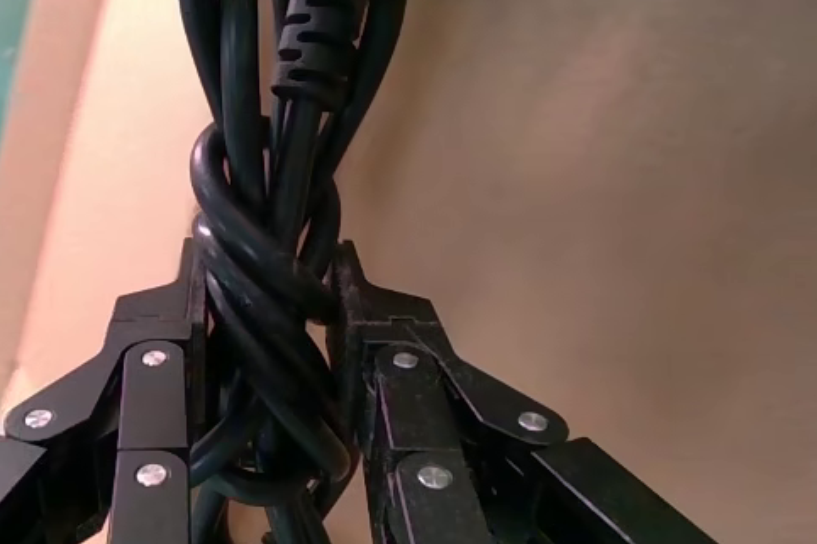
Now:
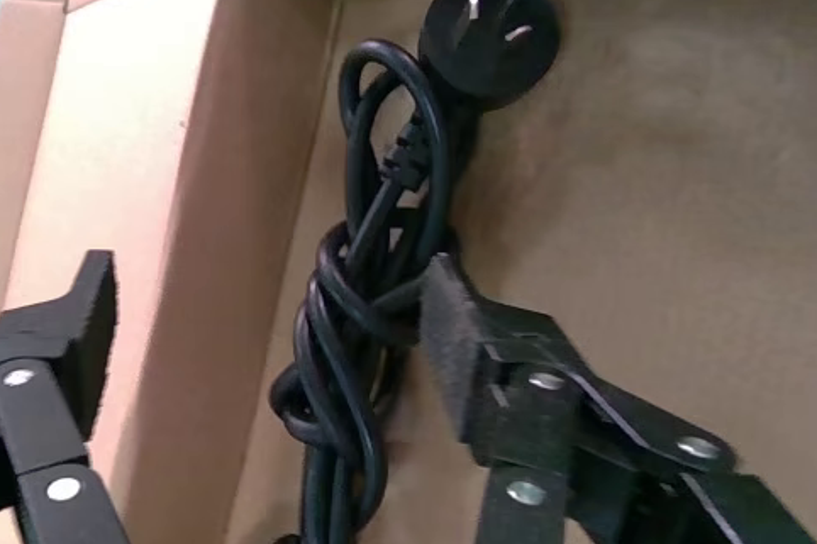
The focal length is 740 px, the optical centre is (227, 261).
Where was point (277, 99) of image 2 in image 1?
hidden
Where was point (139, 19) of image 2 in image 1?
out of view
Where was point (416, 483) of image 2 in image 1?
hidden
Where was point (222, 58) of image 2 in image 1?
out of view
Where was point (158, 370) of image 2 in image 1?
hidden
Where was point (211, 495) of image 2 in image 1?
hidden
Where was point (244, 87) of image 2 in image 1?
out of view
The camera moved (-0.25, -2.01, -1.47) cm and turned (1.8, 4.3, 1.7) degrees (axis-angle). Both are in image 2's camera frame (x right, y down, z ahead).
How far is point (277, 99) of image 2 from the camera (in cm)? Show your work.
Same point in image 1: hidden, so can't triangulate
Estimated depth ~ 27.4 cm
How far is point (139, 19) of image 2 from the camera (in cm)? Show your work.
Same point in image 1: out of view, so can't triangulate
Estimated depth ~ 31.0 cm
